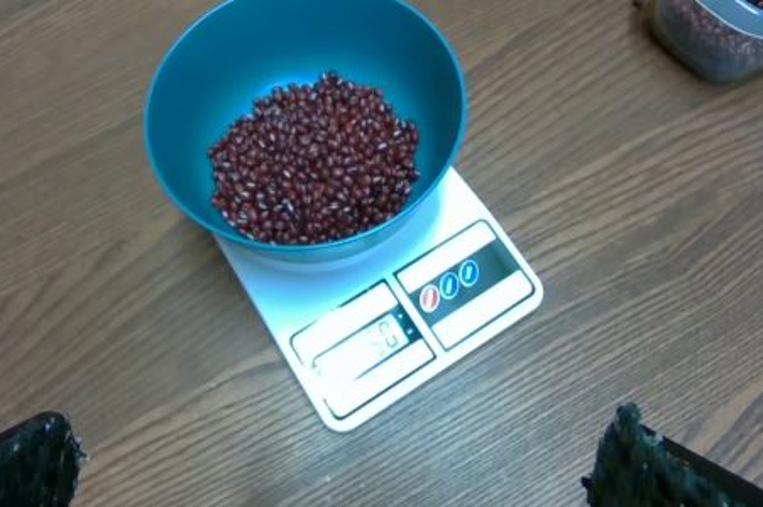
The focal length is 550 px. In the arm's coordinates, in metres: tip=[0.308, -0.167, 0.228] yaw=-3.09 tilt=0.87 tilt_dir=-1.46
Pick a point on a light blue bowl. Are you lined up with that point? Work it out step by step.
Light blue bowl: at (305, 112)
Where the gripper would land if lowered straight down: (365, 479)
Error right in the image ~ -0.036 m
Error up in the image ~ 0.209 m
Image right, in the arm's axes = (cos(yaw), sin(yaw)) = (cos(-3.09), sin(-3.09)) = (-0.999, -0.052)
Image up, in the arm's axes = (-sin(yaw), cos(yaw)) = (0.052, -0.999)
Move = error right * image right + error up * image up = -0.036 * (-0.999, -0.052) + 0.209 * (0.052, -0.999) = (0.047, -0.207) m
Goal = tip + move = (0.308, -0.167) + (0.047, -0.207) = (0.355, -0.374) m
Distance to move = sqrt(0.047**2 + (-0.207)**2) = 0.212 m
Lined up (within 0.02 m)? 0.212 >= 0.02, so no
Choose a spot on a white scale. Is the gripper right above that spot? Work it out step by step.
White scale: at (391, 333)
Where the gripper would land if lowered straight down: (365, 479)
Error right in the image ~ 0.016 m
Error up in the image ~ 0.079 m
Image right, in the arm's axes = (cos(yaw), sin(yaw)) = (cos(-3.09), sin(-3.09)) = (-0.999, -0.052)
Image up, in the arm's axes = (-sin(yaw), cos(yaw)) = (0.052, -0.999)
Move = error right * image right + error up * image up = 0.016 * (-0.999, -0.052) + 0.079 * (0.052, -0.999) = (-0.012, -0.080) m
Goal = tip + move = (0.308, -0.167) + (-0.012, -0.080) = (0.296, -0.247) m
Distance to move = sqrt((-0.012)**2 + (-0.080)**2) = 0.081 m
Lined up (within 0.02 m)? 0.081 >= 0.02, so no
